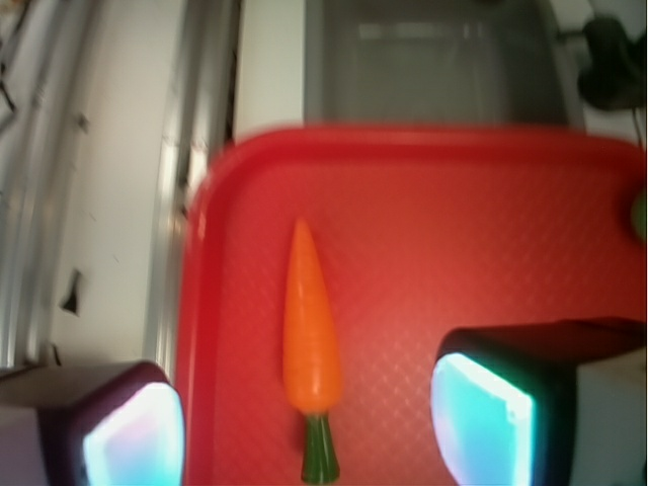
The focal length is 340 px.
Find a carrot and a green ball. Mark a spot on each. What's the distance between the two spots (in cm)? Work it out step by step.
Carrot: at (311, 356), depth ~ 15.2 cm
Green ball: at (638, 215), depth ~ 16.6 cm
Gap across the image ~ 19.4 cm
Depth gap = 16.6 - 15.2 = 1.4 cm
Total distance = sqrt(gap across the image**2 + depth gap**2) = sqrt(19.4**2 + 1.4**2) = 19.5 cm
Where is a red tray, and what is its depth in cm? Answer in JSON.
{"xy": [447, 230], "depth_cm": 18.1}
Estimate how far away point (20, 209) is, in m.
0.20
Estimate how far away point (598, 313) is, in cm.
17.0
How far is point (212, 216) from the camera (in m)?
0.18
